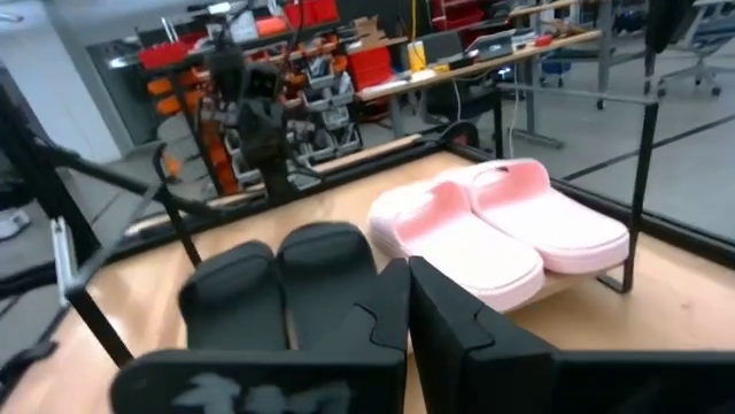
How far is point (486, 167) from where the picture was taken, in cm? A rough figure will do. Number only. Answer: 44
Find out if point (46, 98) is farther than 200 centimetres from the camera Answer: Yep
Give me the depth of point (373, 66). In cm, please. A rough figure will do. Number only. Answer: 245
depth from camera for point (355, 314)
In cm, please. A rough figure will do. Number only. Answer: 7
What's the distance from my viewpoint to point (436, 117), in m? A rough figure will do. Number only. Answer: 3.12
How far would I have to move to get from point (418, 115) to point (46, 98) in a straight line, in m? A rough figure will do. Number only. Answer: 3.36
